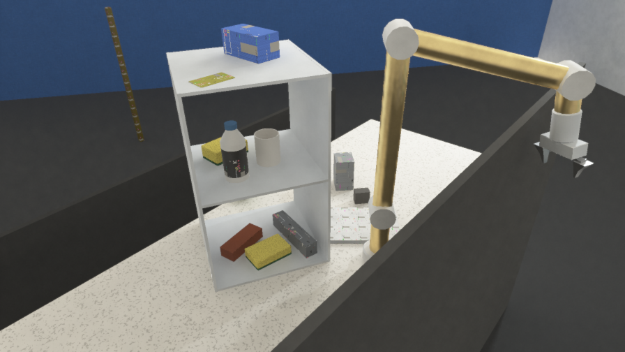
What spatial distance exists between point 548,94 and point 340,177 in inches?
26.99

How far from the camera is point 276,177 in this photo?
3.587ft

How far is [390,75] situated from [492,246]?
617mm

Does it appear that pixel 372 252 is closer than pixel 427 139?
Yes

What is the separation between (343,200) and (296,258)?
337mm

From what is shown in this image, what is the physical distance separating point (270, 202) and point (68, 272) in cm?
69.1

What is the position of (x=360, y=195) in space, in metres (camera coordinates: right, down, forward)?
(0.165, 0.065, 1.450)

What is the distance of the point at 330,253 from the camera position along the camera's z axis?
47.78 inches

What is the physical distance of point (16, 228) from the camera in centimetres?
122.0

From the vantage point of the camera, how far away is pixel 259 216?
1404 millimetres

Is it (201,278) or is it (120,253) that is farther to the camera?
(120,253)

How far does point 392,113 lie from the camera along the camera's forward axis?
3.203 ft

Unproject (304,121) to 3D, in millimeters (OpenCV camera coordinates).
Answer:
(-22, -150, 1178)

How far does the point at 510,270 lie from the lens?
1.685 meters

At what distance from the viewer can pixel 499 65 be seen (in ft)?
2.996

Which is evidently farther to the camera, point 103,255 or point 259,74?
point 103,255

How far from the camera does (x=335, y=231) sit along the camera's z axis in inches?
52.05
